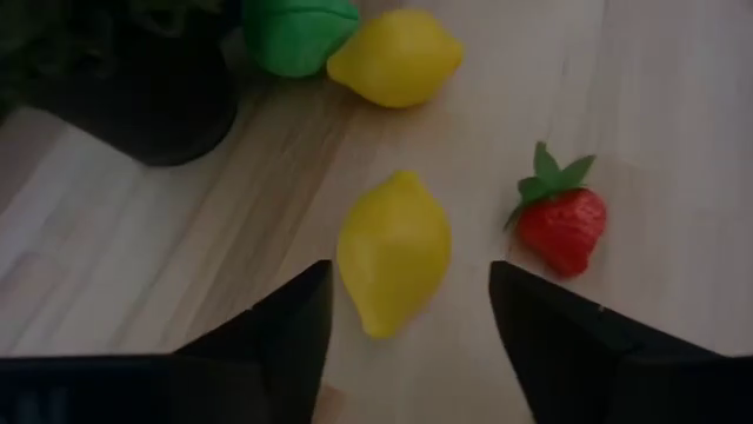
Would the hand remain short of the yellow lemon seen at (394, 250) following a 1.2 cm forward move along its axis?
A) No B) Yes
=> B)
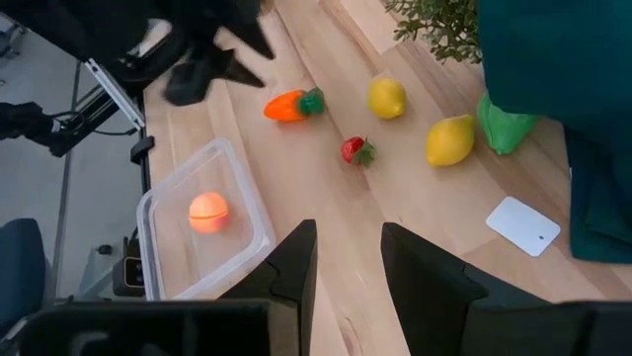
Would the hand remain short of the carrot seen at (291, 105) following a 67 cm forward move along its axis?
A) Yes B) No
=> B)
